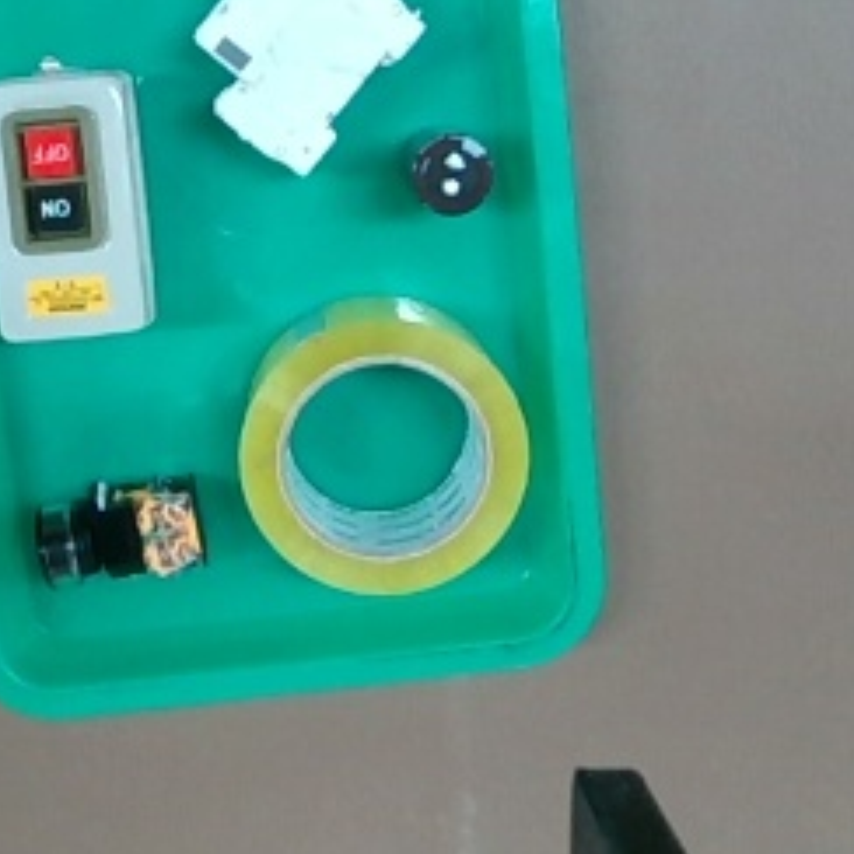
Quick check: the tape at pixel x=365, y=551 wider than 70 millimetres? Yes or no? Yes
How long would a straight line from the tape at pixel x=365, y=551 to the black capacitor at pixel x=449, y=169 be (mm)? A rough figure will do. Don't use digits. One hundred fifty-four millimetres
Distance of the black capacitor at pixel x=449, y=169 from the lens (mm)? A rough figure will do. Don't use digits. Five hundred millimetres
